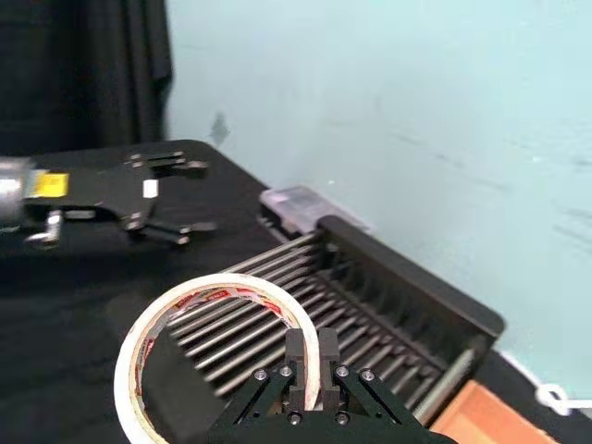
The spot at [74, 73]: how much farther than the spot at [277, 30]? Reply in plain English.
In this image, the spot at [74, 73] is behind the spot at [277, 30] by roughly 31.4 cm.
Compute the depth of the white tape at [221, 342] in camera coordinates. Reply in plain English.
The camera depth at the white tape at [221, 342] is 35.2 cm.
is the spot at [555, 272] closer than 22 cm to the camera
No.
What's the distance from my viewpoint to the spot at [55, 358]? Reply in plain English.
The distance from the camera to the spot at [55, 358] is 32.3 cm.
